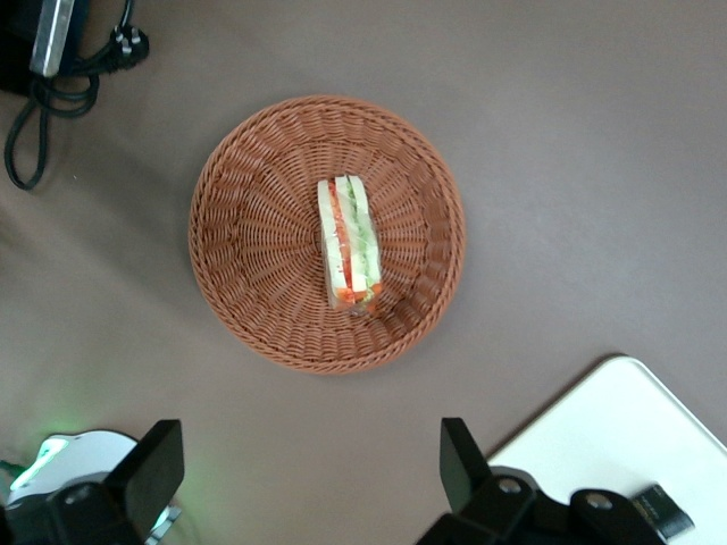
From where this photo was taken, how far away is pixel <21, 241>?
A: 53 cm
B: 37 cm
A
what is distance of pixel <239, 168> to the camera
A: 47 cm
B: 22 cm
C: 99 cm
A
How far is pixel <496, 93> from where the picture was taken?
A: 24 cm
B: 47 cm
B
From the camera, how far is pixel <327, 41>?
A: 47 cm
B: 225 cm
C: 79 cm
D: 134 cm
A
